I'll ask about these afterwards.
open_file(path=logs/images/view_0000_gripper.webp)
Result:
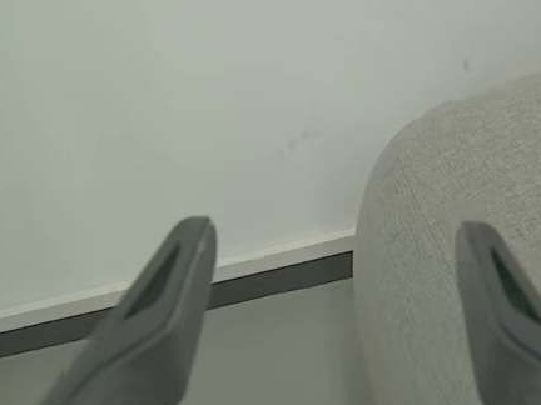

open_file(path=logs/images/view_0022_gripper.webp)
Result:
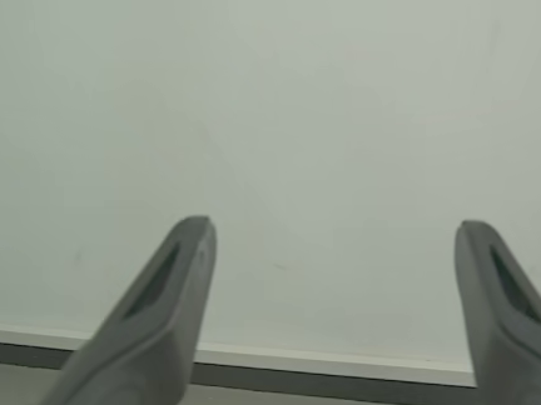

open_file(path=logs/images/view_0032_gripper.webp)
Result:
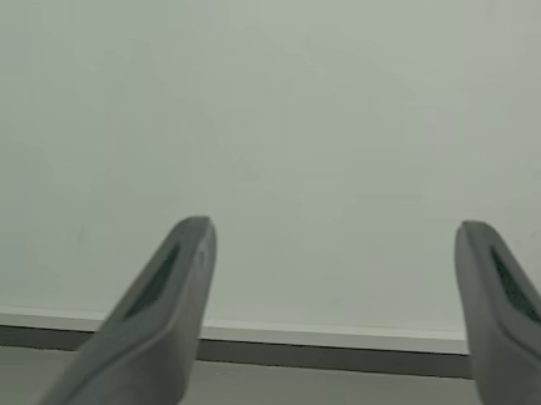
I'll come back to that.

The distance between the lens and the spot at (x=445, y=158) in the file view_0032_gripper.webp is 651 millimeters.
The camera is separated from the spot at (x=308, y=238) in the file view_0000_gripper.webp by 723 millimeters.
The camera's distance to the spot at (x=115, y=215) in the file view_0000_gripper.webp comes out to 690 millimeters.
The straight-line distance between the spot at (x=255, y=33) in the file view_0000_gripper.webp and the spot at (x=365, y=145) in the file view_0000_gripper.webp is 168 millimeters.
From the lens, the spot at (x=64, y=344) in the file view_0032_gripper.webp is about 930 millimeters away.
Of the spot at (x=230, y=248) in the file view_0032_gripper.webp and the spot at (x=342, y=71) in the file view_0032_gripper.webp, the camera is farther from the spot at (x=230, y=248) in the file view_0032_gripper.webp.
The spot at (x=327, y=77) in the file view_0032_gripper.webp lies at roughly 651 millimeters from the camera.
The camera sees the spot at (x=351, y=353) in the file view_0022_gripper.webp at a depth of 782 millimeters.
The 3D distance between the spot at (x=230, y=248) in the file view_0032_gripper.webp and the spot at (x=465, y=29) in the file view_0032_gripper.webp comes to 385 millimeters.
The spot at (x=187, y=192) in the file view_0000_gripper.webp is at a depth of 679 millimeters.
